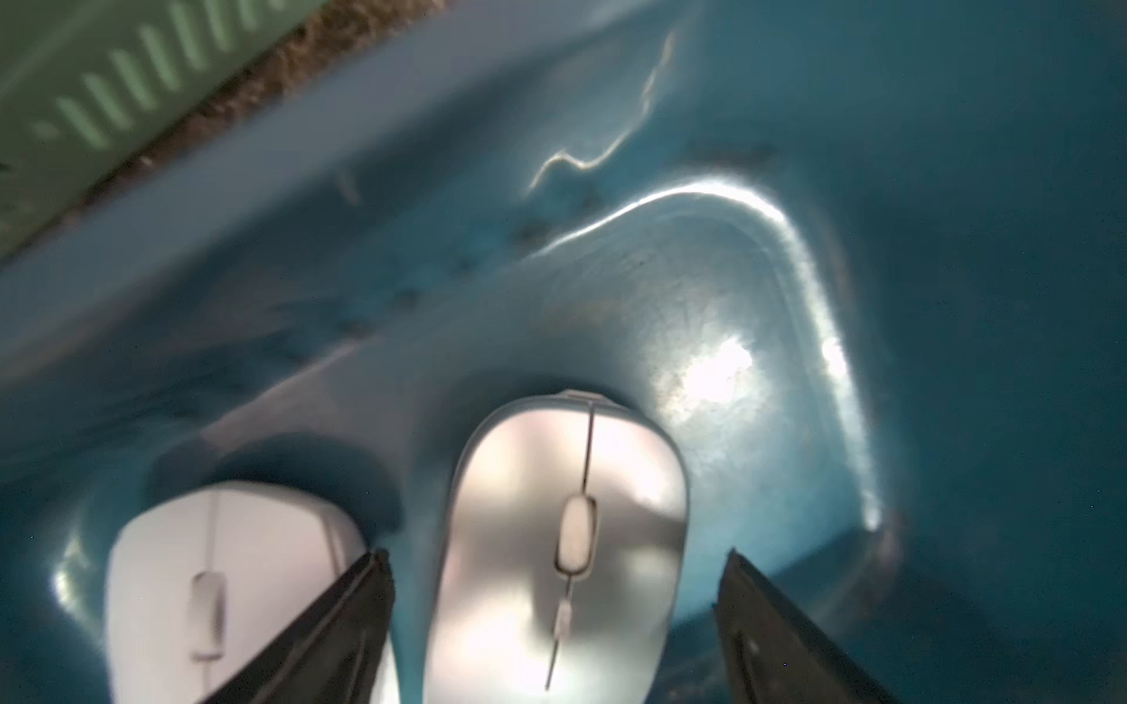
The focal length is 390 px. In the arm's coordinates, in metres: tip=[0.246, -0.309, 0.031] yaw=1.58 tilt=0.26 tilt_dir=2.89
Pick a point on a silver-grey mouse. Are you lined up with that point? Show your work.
Silver-grey mouse: pixel (569, 504)
Spot straight below the gripper: (550, 573)
Offset right in the picture: about 0.004 m
Offset up in the picture: about 0.019 m
Picture right, in the arm's axes = (cos(yaw), sin(yaw)) = (cos(1.58), sin(1.58)) = (-0.009, 1.000)
Picture up, in the arm's axes = (-sin(yaw), cos(yaw)) = (-1.000, -0.009)
Move = offset right * picture right + offset up * picture up = 0.004 * (-0.009, 1.000) + 0.019 * (-1.000, -0.009) = (-0.019, 0.004) m
Target = tip + move = (0.246, -0.309) + (-0.019, 0.004) = (0.227, -0.305) m
Distance to move = sqrt((-0.019)^2 + 0.004^2) = 0.019 m
Lined up (within 0.02 m)? 0.019 < 0.02, so yes
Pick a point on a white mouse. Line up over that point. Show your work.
White mouse: pixel (225, 561)
Spot straight below the gripper: (550, 573)
Offset right in the picture: about -0.076 m
Offset up in the picture: about 0.007 m
Picture right, in the arm's axes = (cos(yaw), sin(yaw)) = (cos(1.58), sin(1.58)) = (-0.009, 1.000)
Picture up, in the arm's axes = (-sin(yaw), cos(yaw)) = (-1.000, -0.009)
Move = offset right * picture right + offset up * picture up = -0.076 * (-0.009, 1.000) + 0.007 * (-1.000, -0.009) = (-0.006, -0.076) m
Target = tip + move = (0.246, -0.309) + (-0.006, -0.076) = (0.240, -0.385) m
Distance to move = sqrt((-0.006)^2 + (-0.076)^2) = 0.076 m
Already lined up (within 0.02 m)? 0.076 >= 0.02, so no
